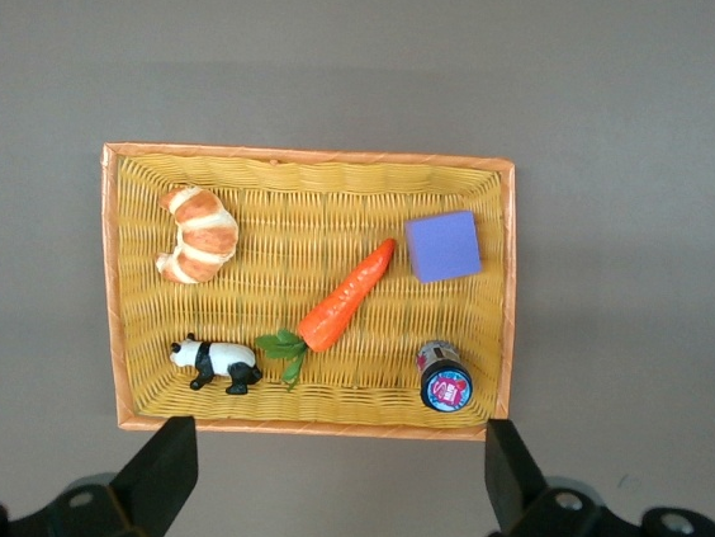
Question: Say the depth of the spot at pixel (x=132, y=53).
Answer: ~20.0 in

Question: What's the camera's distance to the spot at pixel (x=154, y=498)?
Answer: ~4.9 in

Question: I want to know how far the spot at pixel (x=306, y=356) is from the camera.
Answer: ~21.4 in

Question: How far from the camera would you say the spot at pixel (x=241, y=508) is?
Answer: ~22.7 in

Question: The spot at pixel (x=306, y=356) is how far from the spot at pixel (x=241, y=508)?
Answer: ~7.9 in

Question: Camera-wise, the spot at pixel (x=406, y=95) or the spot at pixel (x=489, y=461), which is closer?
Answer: the spot at pixel (x=489, y=461)

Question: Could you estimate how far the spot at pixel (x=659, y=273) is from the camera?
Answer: ~21.0 in

